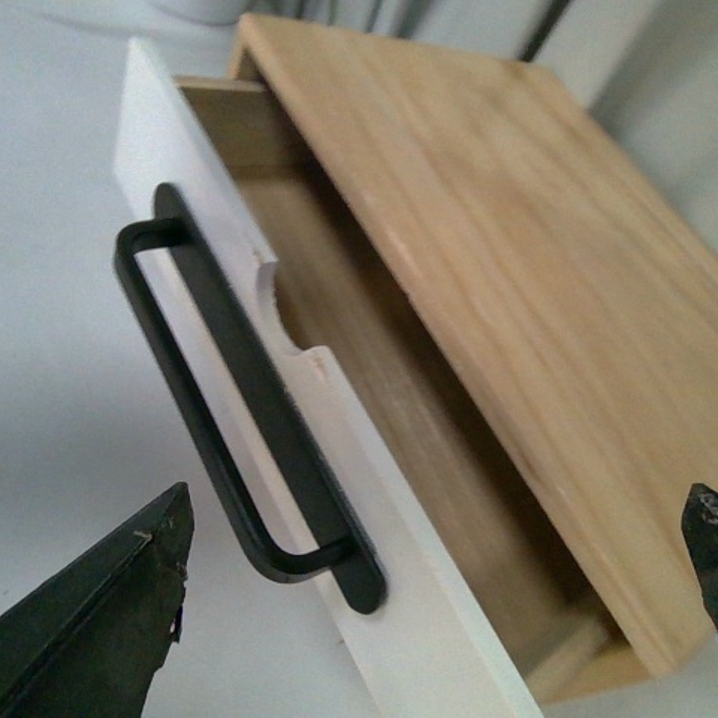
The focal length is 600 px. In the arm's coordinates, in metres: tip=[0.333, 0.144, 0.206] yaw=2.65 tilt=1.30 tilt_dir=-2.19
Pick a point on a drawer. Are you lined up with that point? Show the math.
Drawer: pixel (409, 600)
Spot straight below the gripper: (288, 626)
Offset right in the picture ≈ 0.051 m
Offset up in the picture ≈ 0.026 m
Picture right, in the arm's axes = (cos(yaw), sin(yaw)) = (cos(2.65), sin(2.65)) = (-0.882, 0.472)
Picture up, in the arm's axes = (-sin(yaw), cos(yaw)) = (-0.472, -0.882)
Move = offset right × picture right + offset up × picture up = 0.051 × (-0.882, 0.472) + 0.026 × (-0.472, -0.882) = (-0.057, 0.001) m
Goal = tip + move = (0.333, 0.144) + (-0.057, 0.001) = (0.276, 0.145) m
Length of the move = √((-0.057)² + 0.001²) = 0.057 m
Lined up (within 0.02 m)? 0.057 ≥ 0.02, so no
